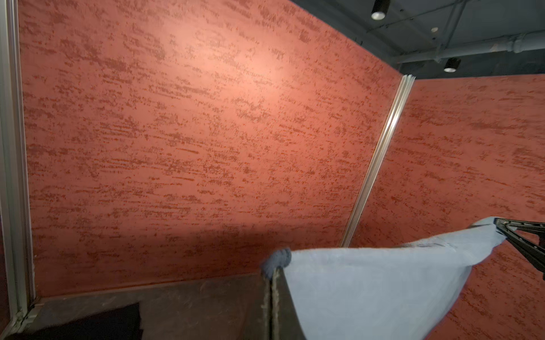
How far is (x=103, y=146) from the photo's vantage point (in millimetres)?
499

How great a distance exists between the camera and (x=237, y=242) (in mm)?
769

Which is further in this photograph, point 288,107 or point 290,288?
point 288,107

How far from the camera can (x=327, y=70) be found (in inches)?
26.36

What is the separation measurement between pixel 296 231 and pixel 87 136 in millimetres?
783

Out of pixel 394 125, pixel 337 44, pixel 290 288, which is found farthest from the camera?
pixel 394 125

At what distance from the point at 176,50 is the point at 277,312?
0.59 meters

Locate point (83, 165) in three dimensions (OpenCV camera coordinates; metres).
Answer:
(-0.486, -0.008, 0.496)

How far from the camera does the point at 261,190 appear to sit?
0.73 m

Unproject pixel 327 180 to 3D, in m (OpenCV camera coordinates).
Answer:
(0.254, 0.049, 0.851)

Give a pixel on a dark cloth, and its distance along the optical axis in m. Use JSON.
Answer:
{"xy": [88, 323], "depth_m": 0.492}

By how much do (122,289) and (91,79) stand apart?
1.948 feet

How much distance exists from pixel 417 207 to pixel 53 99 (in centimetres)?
116.4

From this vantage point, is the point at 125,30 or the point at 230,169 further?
the point at 230,169

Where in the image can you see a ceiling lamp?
[378,11]

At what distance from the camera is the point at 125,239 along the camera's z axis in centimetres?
59.9

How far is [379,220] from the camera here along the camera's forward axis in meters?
0.89

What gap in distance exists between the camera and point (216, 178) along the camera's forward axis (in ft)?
2.12

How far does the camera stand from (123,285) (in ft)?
2.08
